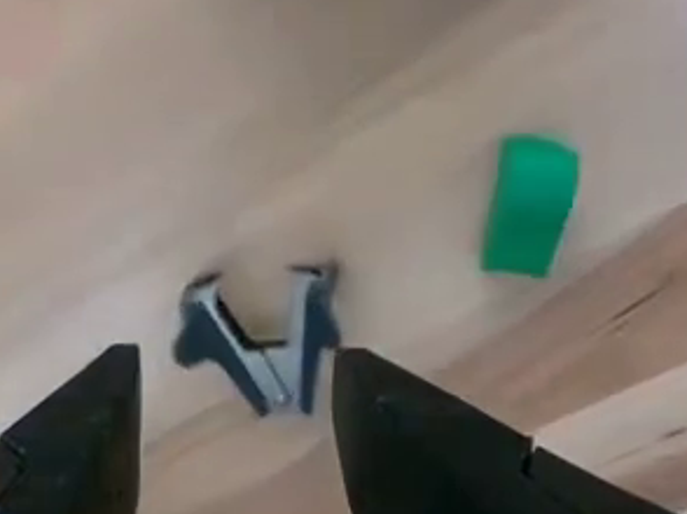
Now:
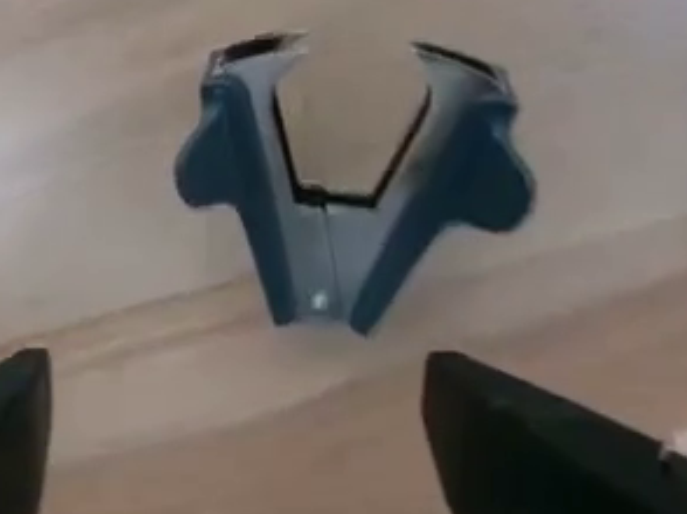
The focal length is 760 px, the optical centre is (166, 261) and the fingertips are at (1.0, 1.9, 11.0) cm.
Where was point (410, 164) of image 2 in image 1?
[297, 321]
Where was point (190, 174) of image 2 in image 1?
[182, 351]
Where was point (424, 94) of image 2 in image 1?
[292, 289]
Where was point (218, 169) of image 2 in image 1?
[200, 343]
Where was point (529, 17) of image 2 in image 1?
[348, 229]
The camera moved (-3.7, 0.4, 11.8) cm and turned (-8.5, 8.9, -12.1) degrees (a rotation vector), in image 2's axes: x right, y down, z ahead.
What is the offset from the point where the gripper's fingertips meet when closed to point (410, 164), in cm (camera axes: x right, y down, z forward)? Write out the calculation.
In image 1: (297, 321)
Lens distortion: small
With the camera's turn undone = (297, 321) rotated by (8.5, -8.9, 12.1) degrees = (175, 222)
Shift in x = 175 − 410 = -235 px
Pixels from centre = 175 − 166 = 9 px
Depth = (focal length × move right − pixels from centre × move ahead) ÷ shift = (760 × (-3.7) − 9 × 11.8) ÷ (-235) = (-2812 − 106.2) ÷ (-235) = -2918.2 ÷ (-235) = 12.4 cm
Right of the camera = (x − centre x) × depth ÷ focal length = (410 − 166) × 12.4 ÷ 760 = 4.0 cm
Down from the camera = (y − centre y) × depth ÷ focal length = (164 − 261) × 12.4 ÷ 760 = -1.6 cm
From the fingertips = (right, down, depth) − fingertips = (4.0, -1.6, 12.4) − (1.0, 1.9, 11.0) = (3.0, -3.5, 1.4) cm
Between the fingers? no
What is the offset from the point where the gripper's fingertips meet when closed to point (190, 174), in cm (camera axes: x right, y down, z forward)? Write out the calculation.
In image 1: (182, 351)
Lens distortion: small
With the camera's turn undone = (182, 351) rotated by (8.5, -8.9, 12.1) degrees = (57, 228)
Shift in x = 57 − 190 = -133 px
Pixels from centre = 57 − 166 = -109 px
Depth = (focal length × move right − pixels from centre × move ahead) ÷ shift = (760 × (-3.7) − (-109) × 11.8) ÷ (-133) = (-2812 − (-1286.2)) ÷ (-133) = -1525.8 ÷ (-133) = 11.5 cm
Right of the camera = (x − centre x) × depth ÷ focal length = (190 − 166) × 11.5 ÷ 760 = 0.4 cm
Down from the camera = (y − centre y) × depth ÷ focal length = (174 − 261) × 11.5 ÷ 760 = -1.3 cm
From the fingertips = (right, down, depth) − fingertips = (0.4, -1.3, 11.5) − (1.0, 1.9, 11.0) = (-0.6, -3.2, 0.5) cm
Between the fingers? no
